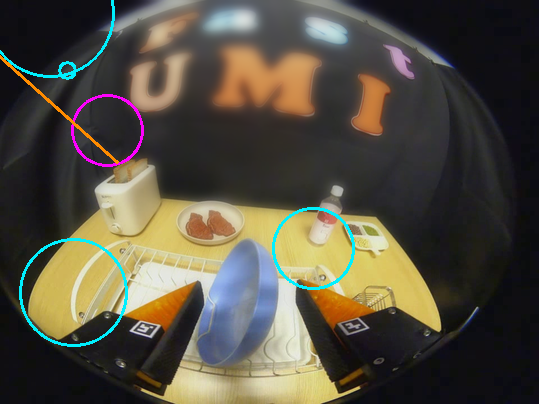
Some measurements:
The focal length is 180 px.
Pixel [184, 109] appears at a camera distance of 53 cm.
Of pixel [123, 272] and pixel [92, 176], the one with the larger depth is pixel [92, 176].
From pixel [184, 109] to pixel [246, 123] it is 24 cm.
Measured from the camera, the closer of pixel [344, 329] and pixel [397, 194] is pixel [344, 329].
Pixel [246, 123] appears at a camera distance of 57 cm.
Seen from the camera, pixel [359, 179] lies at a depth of 69 cm.
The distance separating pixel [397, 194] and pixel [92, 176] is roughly 138 cm.
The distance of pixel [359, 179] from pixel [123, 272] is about 84 cm.
